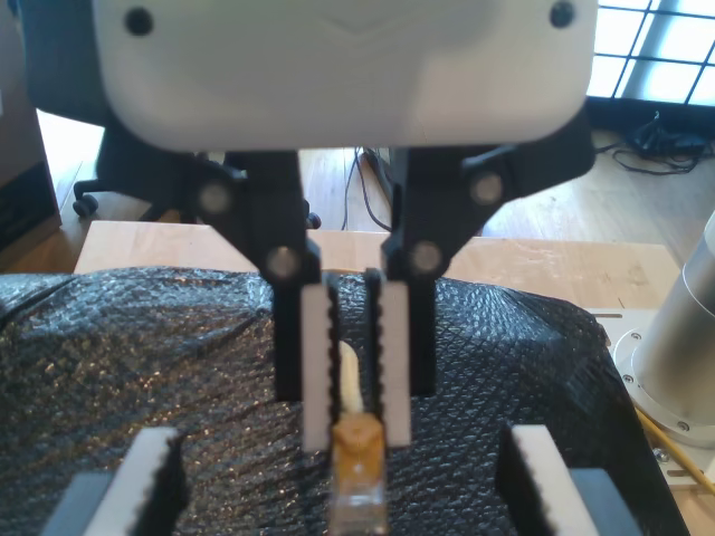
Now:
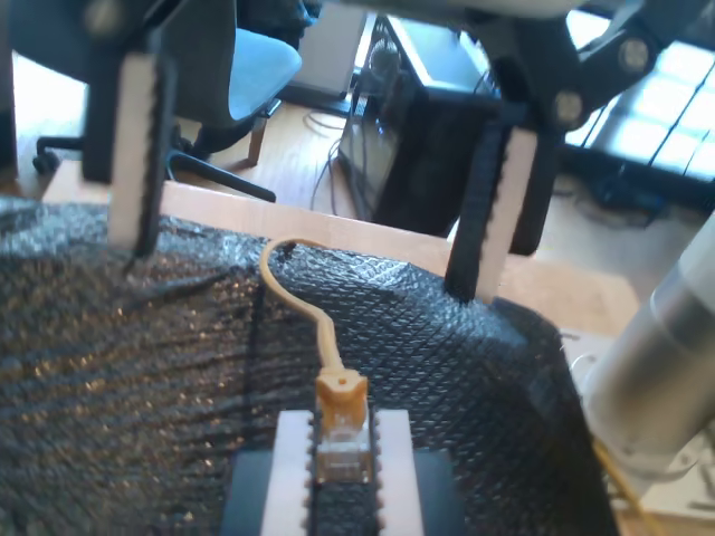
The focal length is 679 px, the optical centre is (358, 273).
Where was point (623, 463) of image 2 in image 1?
[682, 440]
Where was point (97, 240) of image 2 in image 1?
[128, 306]
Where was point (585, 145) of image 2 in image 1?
[616, 95]
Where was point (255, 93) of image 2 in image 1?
hidden
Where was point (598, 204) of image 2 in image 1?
[637, 154]
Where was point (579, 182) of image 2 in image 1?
[615, 135]
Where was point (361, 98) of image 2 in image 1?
hidden
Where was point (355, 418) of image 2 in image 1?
moved
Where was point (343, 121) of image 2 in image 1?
hidden
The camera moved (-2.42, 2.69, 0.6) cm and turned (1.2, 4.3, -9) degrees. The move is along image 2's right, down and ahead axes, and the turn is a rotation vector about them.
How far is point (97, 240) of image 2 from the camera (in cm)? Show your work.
Match in image 1: (128, 306)
Lens distortion: small
Without the rotation = (128, 306) rotated by (-1.2, -4.3, 9) degrees = (66, 280)
Disparity in y = 280 - 240 = 40 px
Pixels from centre = 280 - 273 = 7 px
Depth = (focal length × move down - pixels from centre × move ahead) / disparity = (679 × 2.69 - 7 × 0.6) / 40 = (1826.51 - 4.2) / 40 = 1822.31 / 40 = 45.6 cm
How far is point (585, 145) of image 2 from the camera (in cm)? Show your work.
Match in image 1: (616, 95)
Lens distortion: small
Without the rotation = (616, 95) rotated by (-1.2, -4.3, 9) degrees = (581, 152)
Disparity in y = 152 - 145 = 7 px, too small to triangulate
Estimated depth ≈ 267.6 cm
